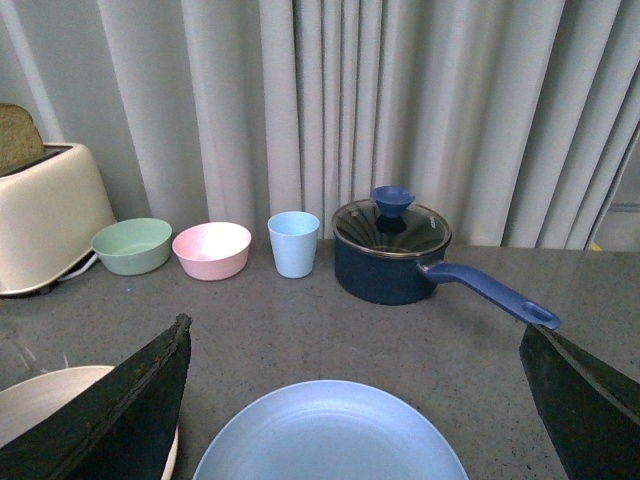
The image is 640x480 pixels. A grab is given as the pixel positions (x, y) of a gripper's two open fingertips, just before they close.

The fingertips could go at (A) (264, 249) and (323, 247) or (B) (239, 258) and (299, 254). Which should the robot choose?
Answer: A

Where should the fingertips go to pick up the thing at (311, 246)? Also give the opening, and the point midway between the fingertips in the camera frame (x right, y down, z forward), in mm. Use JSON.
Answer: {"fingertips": [[263, 247], [323, 250]], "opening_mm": 88, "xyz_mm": [-39, 6, 581]}

